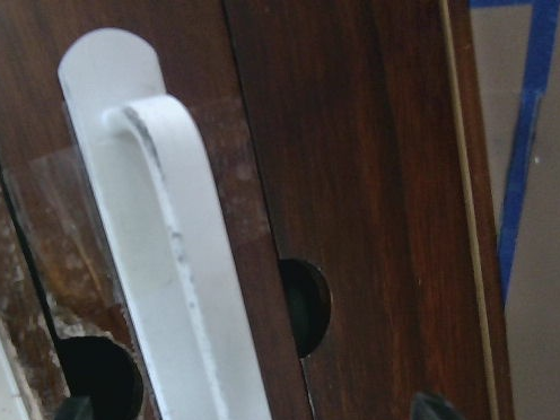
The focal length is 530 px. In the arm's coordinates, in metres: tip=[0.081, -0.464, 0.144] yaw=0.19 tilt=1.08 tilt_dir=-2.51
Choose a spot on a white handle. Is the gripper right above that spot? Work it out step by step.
White handle: pixel (184, 364)
Going straight down, the gripper lands at: (548, 255)
Offset right in the picture ≈ -0.017 m
Offset up in the picture ≈ 0.006 m (as if seen from straight overhead; perspective puts the point's pixel below the landing spot)
Picture right, in the arm's axes = (cos(yaw), sin(yaw)) = (cos(0.19), sin(0.19)) = (0.982, 0.189)
Picture up, in the arm's axes = (-sin(yaw), cos(yaw)) = (-0.189, 0.982)
Move = offset right · picture right + offset up · picture up = -0.017 · (0.982, 0.189) + 0.006 · (-0.189, 0.982) = (-0.018, 0.003) m
Target = tip + move = (0.081, -0.464) + (-0.018, 0.003) = (0.063, -0.461) m
Length of the move = √((-0.018)² + 0.003²) = 0.018 m
Lined up (within 0.02 m)? 0.018 < 0.02, so yes
